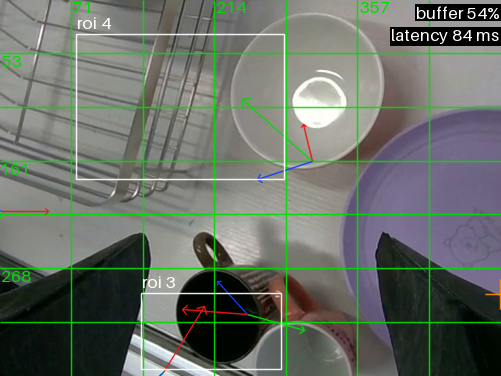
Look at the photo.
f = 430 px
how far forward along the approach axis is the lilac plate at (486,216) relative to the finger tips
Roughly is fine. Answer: 4 inches along the approach axis.
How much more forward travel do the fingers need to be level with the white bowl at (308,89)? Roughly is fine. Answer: Around 9 inches forward.
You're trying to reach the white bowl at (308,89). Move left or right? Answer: The white bowl at (308,89)? right.
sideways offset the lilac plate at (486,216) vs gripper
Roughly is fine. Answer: Roughly 6 inches to the right.
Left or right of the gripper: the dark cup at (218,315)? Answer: Pretty sure it's left.
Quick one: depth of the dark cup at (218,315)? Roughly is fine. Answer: Roughly 13 inches from the viewpoint.
